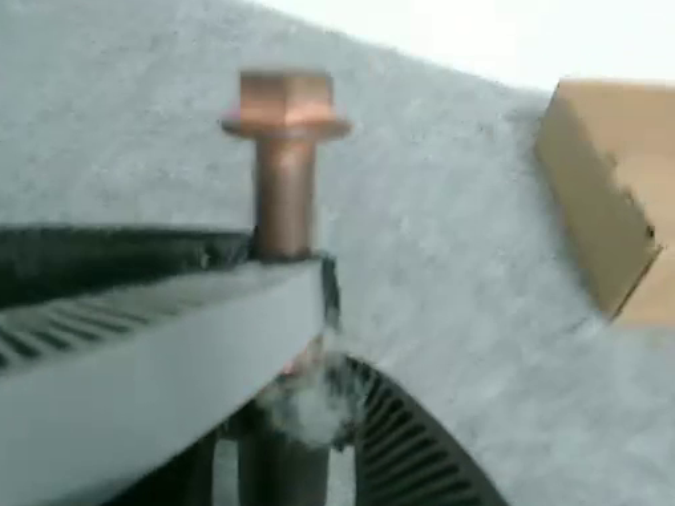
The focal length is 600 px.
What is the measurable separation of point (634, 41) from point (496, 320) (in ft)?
0.817

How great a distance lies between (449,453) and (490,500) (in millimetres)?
11

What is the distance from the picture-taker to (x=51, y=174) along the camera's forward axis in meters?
0.335

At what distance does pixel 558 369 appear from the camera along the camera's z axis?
0.276 m

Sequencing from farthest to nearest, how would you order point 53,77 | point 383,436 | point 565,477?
point 53,77 > point 565,477 > point 383,436

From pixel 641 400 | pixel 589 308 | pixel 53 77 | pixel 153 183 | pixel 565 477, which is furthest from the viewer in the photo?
pixel 53 77

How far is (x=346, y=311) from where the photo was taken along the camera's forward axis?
0.936 feet

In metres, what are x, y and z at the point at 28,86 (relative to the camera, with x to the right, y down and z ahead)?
(-0.209, -0.112, 0.401)

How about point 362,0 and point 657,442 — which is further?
point 362,0

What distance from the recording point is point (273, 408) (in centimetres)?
10.7

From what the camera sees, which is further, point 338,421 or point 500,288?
point 500,288

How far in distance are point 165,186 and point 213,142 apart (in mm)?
52

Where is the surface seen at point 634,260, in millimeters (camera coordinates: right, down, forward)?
(137, 4, 282)

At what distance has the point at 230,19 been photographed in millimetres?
507

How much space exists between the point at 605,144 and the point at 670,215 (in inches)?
2.55

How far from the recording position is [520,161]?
1.298 ft

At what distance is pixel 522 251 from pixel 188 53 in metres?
0.292

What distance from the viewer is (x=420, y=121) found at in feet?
1.372

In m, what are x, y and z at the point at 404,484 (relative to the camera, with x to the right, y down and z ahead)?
(0.010, 0.034, 0.089)

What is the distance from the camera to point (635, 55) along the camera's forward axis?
1.378 feet

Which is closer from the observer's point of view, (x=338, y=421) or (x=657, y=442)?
(x=338, y=421)

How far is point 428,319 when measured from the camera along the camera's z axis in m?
0.289

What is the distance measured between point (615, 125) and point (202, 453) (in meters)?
0.377
